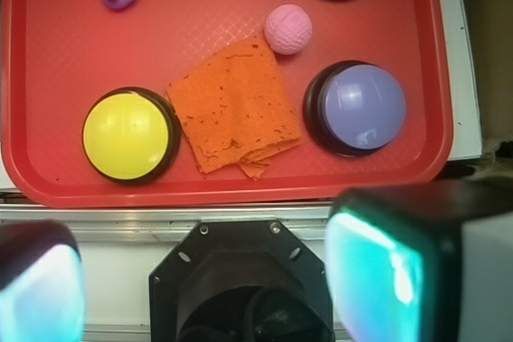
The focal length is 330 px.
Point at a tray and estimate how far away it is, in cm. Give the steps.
Location: (71, 50)
Opposite edges: (2, 47), (442, 40)
Apparent span = sqrt((442 - 2)^2 + (47 - 40)^2) = 440 px
Actual span ≈ 41.9 cm
Distance from the camera = focal length * actual span / apparent span = 330 * 41.9 / 440 = 31.4 cm
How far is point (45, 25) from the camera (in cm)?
32.4
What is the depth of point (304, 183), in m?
0.30
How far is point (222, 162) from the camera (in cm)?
30.3
